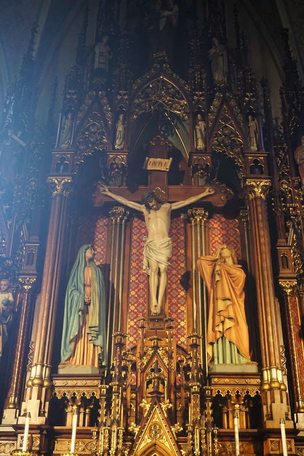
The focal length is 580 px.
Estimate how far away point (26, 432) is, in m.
6.114
